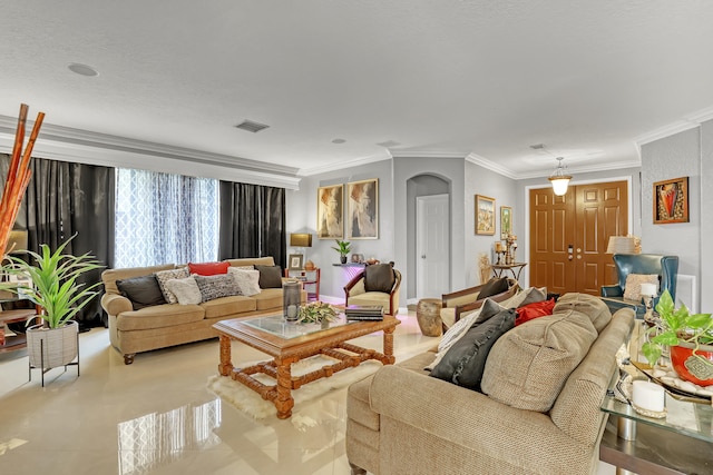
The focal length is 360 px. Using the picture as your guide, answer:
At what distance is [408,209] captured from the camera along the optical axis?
6.18m

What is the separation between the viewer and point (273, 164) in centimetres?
642

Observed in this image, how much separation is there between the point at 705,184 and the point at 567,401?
4.07 m

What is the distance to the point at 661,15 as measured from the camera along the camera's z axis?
6.92ft

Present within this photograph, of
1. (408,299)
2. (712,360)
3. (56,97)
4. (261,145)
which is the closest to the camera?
(712,360)

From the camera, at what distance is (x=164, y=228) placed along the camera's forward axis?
5316 mm

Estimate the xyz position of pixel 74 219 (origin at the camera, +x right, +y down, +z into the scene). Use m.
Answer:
(-3.60, -0.23, 4.61)

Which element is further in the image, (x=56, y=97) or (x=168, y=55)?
(x=56, y=97)

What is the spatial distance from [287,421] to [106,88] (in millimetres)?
3146

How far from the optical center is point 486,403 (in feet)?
4.51

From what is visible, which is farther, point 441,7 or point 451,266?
point 451,266

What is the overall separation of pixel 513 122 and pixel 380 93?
175 cm

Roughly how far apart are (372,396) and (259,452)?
90 cm

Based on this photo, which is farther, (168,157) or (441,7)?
(168,157)

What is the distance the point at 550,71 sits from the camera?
9.27 feet

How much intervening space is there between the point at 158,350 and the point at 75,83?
8.65ft

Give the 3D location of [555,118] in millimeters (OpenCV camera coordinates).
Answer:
(2162, -1296, 3928)

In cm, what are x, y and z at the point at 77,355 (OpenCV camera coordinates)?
(-244, 103, 316)

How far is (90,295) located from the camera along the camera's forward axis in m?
4.61

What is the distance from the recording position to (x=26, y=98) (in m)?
3.33

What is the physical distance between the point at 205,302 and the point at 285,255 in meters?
2.69

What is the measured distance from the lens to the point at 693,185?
405cm

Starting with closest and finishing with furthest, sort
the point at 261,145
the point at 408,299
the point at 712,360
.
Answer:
the point at 712,360, the point at 261,145, the point at 408,299
